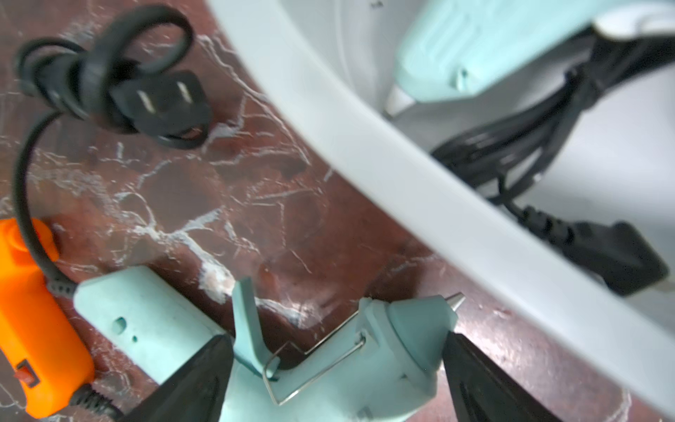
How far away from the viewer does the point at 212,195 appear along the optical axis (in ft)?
0.442

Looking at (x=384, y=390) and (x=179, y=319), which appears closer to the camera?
(x=384, y=390)

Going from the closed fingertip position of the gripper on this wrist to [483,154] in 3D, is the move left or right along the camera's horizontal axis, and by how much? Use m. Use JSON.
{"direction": "right", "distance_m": 0.056}

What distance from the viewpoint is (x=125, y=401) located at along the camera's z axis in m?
0.156

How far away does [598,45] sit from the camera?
2.88 inches

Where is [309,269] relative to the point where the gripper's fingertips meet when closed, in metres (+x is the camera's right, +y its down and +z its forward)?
(-0.015, -0.020, 0.037)

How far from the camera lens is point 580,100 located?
75 mm

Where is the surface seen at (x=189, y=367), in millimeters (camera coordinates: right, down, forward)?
(-46, 46, 74)

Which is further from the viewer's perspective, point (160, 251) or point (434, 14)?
point (160, 251)

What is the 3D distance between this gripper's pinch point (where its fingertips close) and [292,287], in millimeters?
47

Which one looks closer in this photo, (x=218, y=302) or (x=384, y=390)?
(x=384, y=390)

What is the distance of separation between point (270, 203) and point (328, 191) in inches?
1.32

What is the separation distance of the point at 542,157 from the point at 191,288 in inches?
7.08

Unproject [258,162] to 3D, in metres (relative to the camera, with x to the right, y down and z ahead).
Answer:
(-0.043, -0.024, 0.130)

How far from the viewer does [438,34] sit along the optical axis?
0.078 metres

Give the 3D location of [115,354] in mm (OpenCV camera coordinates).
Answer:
(-144, 88, 153)

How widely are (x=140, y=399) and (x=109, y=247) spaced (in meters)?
0.096

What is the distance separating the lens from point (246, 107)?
127 mm

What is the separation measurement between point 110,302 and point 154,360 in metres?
0.039

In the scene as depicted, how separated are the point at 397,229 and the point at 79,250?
0.196m

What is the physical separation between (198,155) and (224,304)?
8.2 cm

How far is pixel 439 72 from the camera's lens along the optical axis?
85 millimetres

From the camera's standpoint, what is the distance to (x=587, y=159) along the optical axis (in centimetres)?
10.2

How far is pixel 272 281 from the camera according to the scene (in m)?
0.135

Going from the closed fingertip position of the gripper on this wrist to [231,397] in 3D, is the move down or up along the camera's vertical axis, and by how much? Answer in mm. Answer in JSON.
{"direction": "down", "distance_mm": 28}
